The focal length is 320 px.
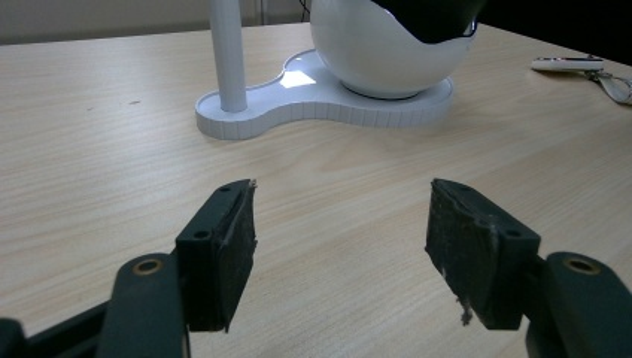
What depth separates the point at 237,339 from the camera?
127 millimetres

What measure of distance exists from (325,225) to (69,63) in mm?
339

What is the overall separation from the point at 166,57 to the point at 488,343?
0.395 metres

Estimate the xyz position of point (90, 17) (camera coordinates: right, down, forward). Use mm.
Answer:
(-907, -651, 1288)

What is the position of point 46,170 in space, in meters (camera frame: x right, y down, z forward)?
(-0.165, -0.005, 0.196)

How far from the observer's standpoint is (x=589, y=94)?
14.11 inches

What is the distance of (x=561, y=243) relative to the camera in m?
0.181

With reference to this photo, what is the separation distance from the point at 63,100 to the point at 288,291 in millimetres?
264

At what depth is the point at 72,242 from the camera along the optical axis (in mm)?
156

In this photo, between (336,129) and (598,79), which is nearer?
(336,129)

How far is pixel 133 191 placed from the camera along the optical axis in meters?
0.188

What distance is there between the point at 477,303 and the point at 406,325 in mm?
69

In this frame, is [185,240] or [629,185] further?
[629,185]

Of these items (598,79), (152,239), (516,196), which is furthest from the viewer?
(598,79)

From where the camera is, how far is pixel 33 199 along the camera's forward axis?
0.579 ft

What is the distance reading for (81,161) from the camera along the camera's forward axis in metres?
0.206

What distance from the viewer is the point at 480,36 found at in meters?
0.528
